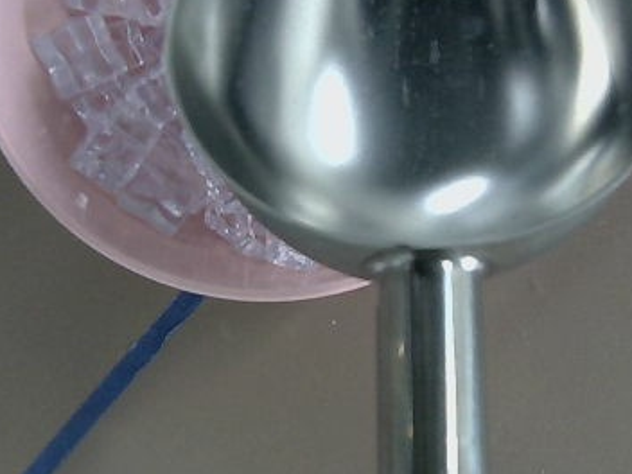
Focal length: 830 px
### Pixel [491, 272]: more than 9.2 inches from the lens or not?
No

### What distance is pixel [158, 180] from the camera at? Tell me briefly.
Roughly 11.9 inches from the viewpoint.

### Is the separation between pixel [88, 140] and the camera under 5 inches?
No

### what is distance of pixel [390, 133] to the camera
Tell me briefly.
About 5.1 inches from the camera.

